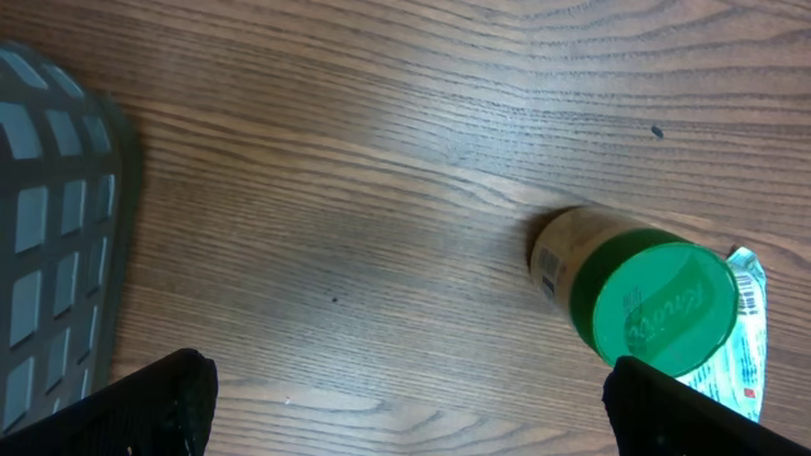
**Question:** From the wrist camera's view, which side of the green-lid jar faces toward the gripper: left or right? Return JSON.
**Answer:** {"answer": "left"}

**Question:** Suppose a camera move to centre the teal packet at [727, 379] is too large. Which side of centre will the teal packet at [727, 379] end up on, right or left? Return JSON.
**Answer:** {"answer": "left"}

